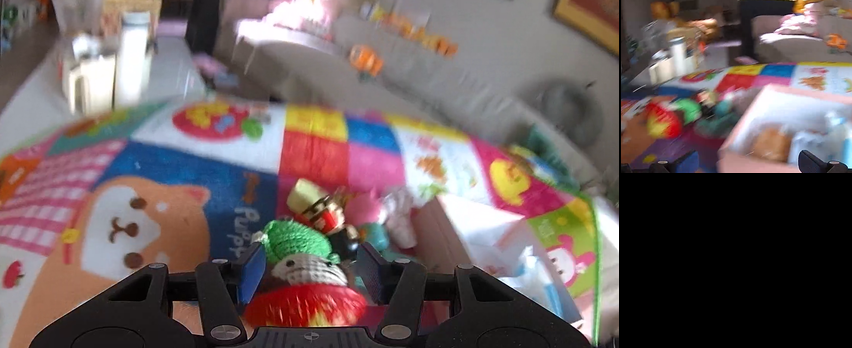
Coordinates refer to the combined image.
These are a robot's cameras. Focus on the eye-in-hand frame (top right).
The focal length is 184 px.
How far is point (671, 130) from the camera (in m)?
0.278
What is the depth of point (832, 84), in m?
0.431
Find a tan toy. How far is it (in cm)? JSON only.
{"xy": [771, 143], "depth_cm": 24.4}
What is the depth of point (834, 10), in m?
1.513
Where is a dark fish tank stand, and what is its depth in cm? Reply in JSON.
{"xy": [747, 21], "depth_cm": 218.0}
